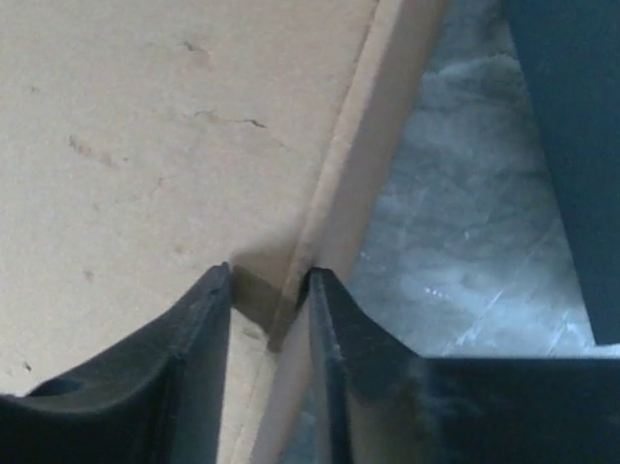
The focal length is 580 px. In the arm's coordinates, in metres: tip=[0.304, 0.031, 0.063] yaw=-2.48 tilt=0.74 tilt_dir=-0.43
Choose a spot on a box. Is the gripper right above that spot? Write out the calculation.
Box: pixel (67, 87)
Spot straight below the gripper: (272, 279)
Error right in the image ≈ -0.063 m
Error up in the image ≈ 0.049 m
Image right, in the arm's axes = (cos(yaw), sin(yaw)) = (cos(-2.48), sin(-2.48)) = (-0.789, -0.614)
Image up, in the arm's axes = (-sin(yaw), cos(yaw)) = (0.614, -0.789)
Move = error right * image right + error up * image up = -0.063 * (-0.789, -0.614) + 0.049 * (0.614, -0.789) = (0.080, 0.000) m
Target = tip + move = (0.304, 0.031) + (0.080, 0.000) = (0.384, 0.031) m
Distance to move = sqrt(0.080^2 + 0.000^2) = 0.080 m
Lined up (within 0.02 m)? 0.080 >= 0.02, so no
